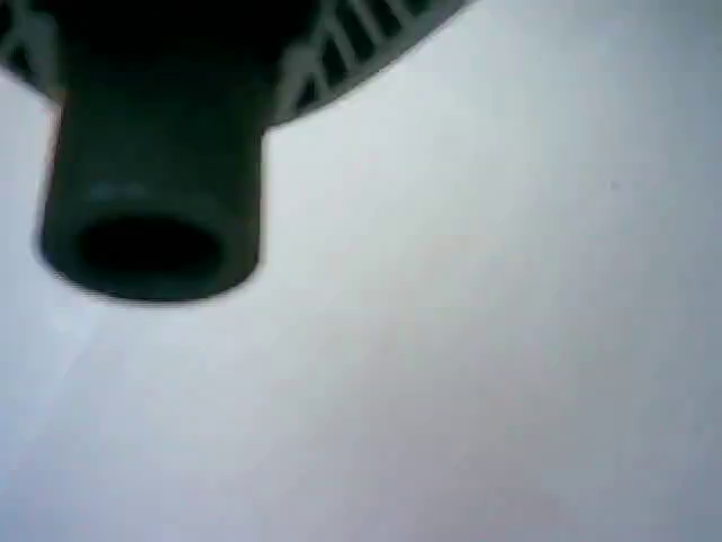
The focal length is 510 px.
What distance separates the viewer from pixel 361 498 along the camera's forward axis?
0.25 m

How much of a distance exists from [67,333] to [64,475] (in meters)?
0.06

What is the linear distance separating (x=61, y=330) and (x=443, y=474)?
0.645 ft

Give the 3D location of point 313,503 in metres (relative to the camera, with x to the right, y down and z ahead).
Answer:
(-0.029, 0.111, 0.245)

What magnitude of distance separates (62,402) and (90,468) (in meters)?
0.03

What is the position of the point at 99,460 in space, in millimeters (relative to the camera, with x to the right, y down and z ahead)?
(-122, 84, 227)

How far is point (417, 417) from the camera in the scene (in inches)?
10.39

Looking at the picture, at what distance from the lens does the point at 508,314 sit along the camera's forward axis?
285mm

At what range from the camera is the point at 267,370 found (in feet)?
0.82

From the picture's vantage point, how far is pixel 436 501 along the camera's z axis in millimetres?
258

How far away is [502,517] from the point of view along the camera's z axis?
26.5 centimetres

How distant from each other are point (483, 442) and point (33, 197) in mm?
253

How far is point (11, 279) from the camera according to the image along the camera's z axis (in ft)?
0.76

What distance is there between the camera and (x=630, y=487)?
0.28 meters

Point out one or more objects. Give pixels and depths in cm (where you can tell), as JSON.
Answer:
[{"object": "sleeve", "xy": [152, 203]}, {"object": "white sheet", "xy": [508, 340], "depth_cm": 28.2}]
